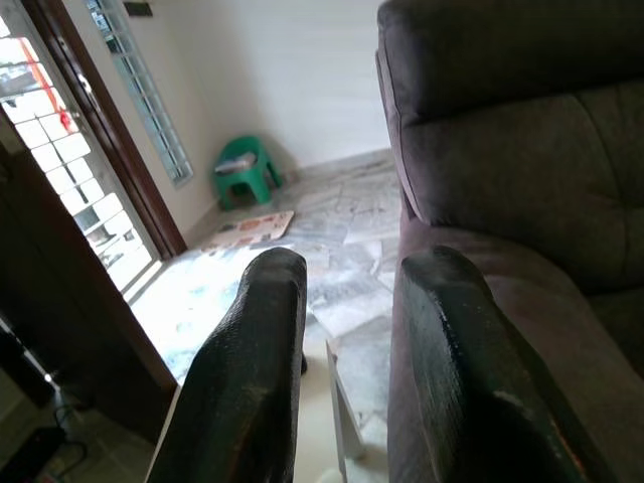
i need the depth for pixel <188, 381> 6.2 cm
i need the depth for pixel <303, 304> 9.0 cm
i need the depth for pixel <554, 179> 62.9 cm
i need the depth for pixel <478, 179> 65.4 cm
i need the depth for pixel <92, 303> 83.5 cm
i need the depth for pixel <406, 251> 72.2 cm
